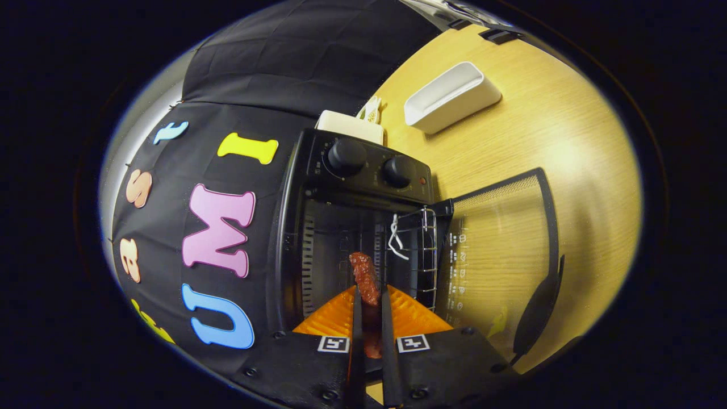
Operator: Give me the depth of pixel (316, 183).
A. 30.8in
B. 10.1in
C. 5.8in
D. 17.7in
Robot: C. 5.8in
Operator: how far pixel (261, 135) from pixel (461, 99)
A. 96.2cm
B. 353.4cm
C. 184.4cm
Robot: A. 96.2cm
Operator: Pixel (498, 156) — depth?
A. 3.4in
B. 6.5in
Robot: B. 6.5in
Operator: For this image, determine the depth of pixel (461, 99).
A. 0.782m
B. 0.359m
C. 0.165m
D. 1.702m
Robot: C. 0.165m
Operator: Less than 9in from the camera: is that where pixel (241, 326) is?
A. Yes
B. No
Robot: B. No
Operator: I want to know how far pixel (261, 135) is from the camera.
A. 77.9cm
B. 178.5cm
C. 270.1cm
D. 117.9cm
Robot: A. 77.9cm
